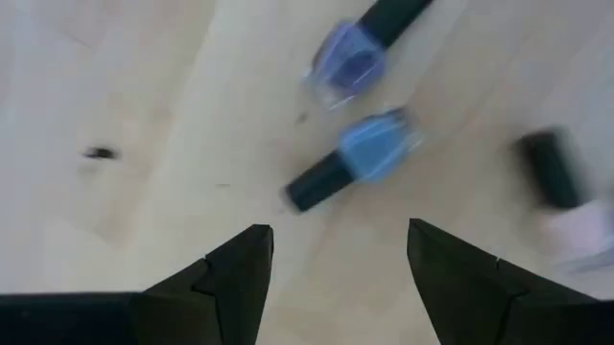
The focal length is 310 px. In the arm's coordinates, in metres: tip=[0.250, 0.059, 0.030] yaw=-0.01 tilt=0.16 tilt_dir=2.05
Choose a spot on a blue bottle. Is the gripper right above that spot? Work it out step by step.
Blue bottle: pixel (360, 160)
Spot straight below the gripper: (337, 196)
Offset right in the picture: about 0.009 m
Offset up in the picture: about 0.020 m
Picture right, in the arm's axes = (cos(yaw), sin(yaw)) = (cos(-0.01), sin(-0.01)) = (1.000, -0.010)
Picture up, in the arm's axes = (-sin(yaw), cos(yaw)) = (0.010, 1.000)
Move = offset right * picture right + offset up * picture up = 0.009 * (1.000, -0.010) + 0.020 * (0.010, 1.000) = (0.009, 0.020) m
New position = tip + move = (0.250, 0.059) + (0.009, 0.020) = (0.259, 0.079) m
Length of the move = sqrt(0.009^2 + 0.020^2) = 0.022 m
Lined up (within 0.02 m)? 0.022 >= 0.02, so no
